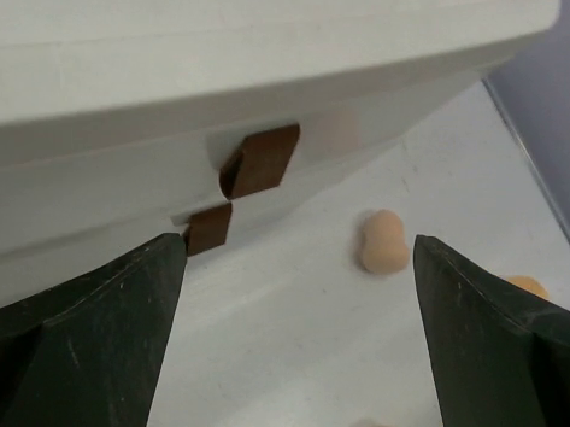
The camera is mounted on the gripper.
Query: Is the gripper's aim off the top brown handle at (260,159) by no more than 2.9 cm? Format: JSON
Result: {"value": true}
